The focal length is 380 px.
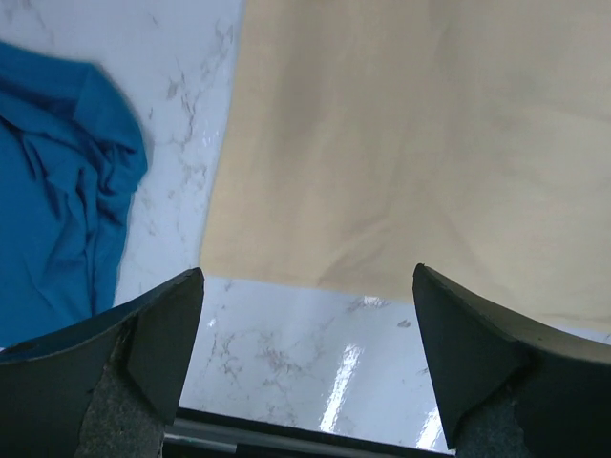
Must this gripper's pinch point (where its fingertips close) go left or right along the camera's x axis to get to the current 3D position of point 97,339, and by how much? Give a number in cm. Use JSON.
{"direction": "left", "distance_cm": 4.4}

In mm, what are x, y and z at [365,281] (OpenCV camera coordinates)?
(42, 39, 289)

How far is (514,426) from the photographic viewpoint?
0.250 feet

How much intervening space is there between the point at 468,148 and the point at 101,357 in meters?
0.240

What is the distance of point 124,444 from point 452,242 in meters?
0.243

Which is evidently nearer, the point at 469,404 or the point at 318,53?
the point at 469,404

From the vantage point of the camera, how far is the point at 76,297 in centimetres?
27.5

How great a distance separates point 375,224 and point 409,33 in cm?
12.4

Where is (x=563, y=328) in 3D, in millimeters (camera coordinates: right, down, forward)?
(208, 81, 305)

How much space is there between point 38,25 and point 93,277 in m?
0.169

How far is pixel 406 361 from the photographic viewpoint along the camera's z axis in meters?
0.321

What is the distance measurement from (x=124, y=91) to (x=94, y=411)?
0.715ft

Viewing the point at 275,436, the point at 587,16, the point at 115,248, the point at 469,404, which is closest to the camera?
the point at 469,404

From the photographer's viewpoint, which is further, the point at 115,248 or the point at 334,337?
the point at 334,337

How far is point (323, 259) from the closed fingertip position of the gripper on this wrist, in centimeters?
13.3

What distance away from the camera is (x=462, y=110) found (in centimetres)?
23.8

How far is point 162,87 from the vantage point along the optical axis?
23.6 centimetres

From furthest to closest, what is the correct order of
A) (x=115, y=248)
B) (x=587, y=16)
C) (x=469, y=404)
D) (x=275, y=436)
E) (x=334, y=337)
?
(x=275, y=436), (x=334, y=337), (x=115, y=248), (x=587, y=16), (x=469, y=404)

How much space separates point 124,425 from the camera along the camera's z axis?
3.44 inches

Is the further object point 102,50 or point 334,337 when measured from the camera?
point 334,337

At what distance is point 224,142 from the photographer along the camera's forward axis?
0.249 metres

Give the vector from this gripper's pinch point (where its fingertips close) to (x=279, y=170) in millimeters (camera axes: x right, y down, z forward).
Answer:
(-20, -60, 106)

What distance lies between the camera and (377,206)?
0.265m

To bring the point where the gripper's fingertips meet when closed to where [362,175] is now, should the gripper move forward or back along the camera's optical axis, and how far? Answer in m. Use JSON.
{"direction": "forward", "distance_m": 0.107}

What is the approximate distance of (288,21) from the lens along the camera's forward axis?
22.0 cm

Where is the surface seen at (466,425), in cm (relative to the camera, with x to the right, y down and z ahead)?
(4.2, 5.3, 10.0)

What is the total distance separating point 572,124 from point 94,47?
0.306 m
